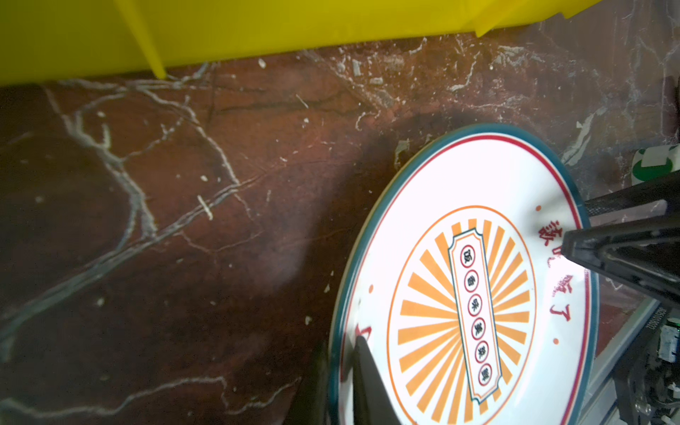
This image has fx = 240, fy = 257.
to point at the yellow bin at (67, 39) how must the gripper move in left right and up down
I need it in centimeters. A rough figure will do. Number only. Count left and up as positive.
[7, 10]
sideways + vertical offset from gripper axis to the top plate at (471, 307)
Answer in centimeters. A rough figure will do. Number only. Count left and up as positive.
[-8, -2]
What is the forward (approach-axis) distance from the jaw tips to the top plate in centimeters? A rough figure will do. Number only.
4
